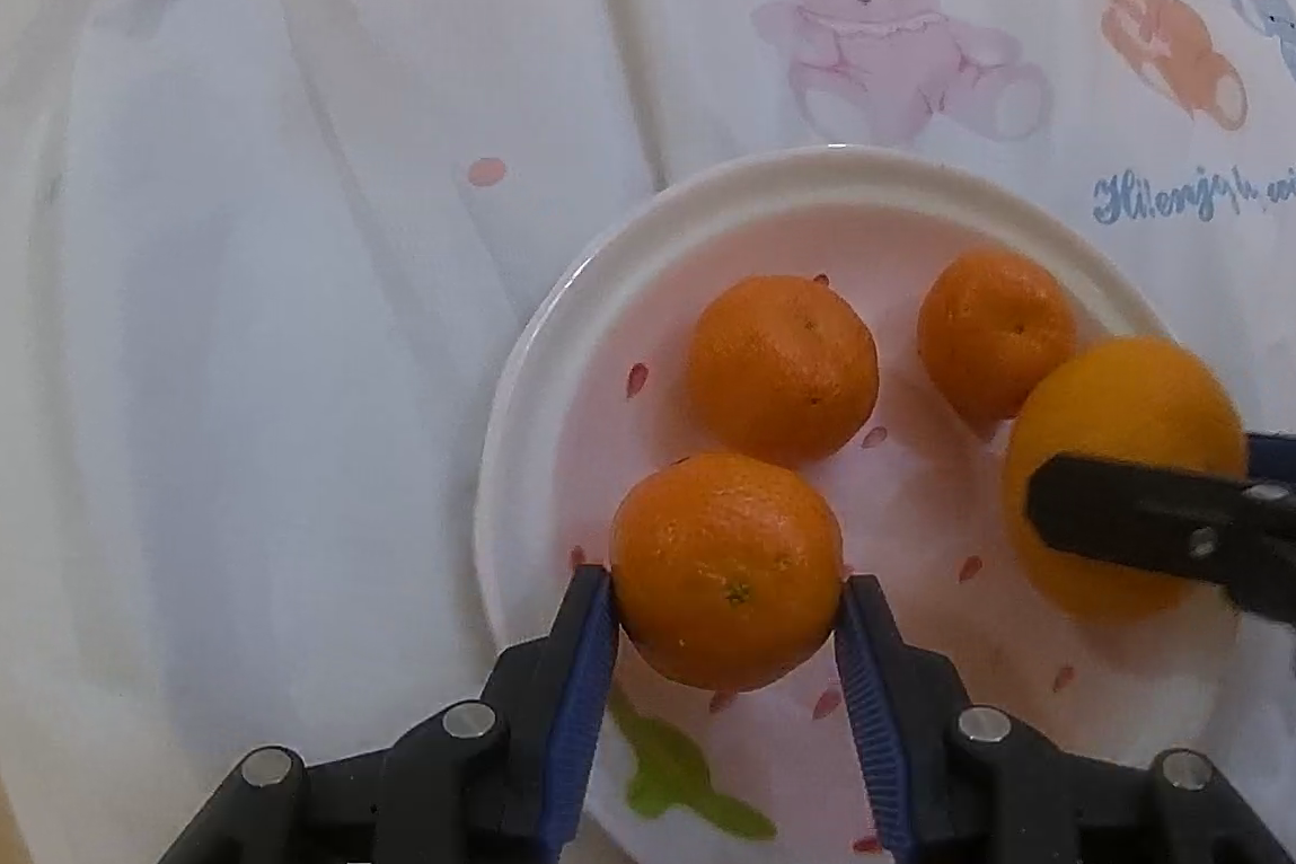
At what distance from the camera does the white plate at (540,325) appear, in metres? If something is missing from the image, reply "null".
~0.15 meters.
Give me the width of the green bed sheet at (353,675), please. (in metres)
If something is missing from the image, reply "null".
null
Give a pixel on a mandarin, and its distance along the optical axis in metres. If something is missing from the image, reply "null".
(726,570), 0.11 meters
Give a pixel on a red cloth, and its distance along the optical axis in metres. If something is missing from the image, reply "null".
null
